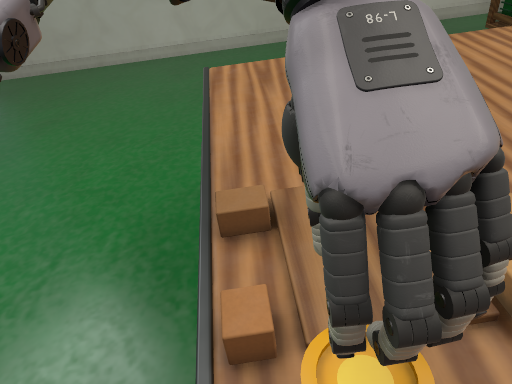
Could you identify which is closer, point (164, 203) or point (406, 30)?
point (406, 30)

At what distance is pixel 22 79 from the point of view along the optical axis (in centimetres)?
430.4

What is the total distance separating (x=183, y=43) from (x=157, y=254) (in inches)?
130.04

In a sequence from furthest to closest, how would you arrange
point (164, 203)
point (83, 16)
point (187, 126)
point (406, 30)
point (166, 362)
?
point (83, 16) → point (187, 126) → point (164, 203) → point (166, 362) → point (406, 30)

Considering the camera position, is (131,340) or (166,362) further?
(131,340)

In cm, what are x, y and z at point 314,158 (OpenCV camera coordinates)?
(2.2, -1.2, 14.2)

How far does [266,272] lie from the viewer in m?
0.531

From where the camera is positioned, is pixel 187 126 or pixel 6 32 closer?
pixel 6 32

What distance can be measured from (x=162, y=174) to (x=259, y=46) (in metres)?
2.663

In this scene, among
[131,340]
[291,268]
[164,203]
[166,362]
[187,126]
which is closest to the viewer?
[291,268]

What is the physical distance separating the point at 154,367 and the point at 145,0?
12.845ft

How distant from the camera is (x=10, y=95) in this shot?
12.704 feet

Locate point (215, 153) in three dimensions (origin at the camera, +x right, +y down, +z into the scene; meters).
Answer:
(-0.087, -0.082, 0.822)

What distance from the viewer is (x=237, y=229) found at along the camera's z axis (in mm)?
591

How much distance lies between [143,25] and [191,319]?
3.744 meters

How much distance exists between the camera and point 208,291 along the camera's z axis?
0.512 metres

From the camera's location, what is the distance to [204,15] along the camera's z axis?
13.836 ft

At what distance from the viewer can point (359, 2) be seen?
0.158 m

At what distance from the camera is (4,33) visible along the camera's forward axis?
356 millimetres

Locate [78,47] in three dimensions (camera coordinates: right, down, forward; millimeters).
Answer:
(-1970, -1604, 4268)

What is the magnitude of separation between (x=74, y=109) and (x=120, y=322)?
2.499m

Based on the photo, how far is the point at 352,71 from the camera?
0.147 metres

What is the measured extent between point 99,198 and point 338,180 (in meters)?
2.217
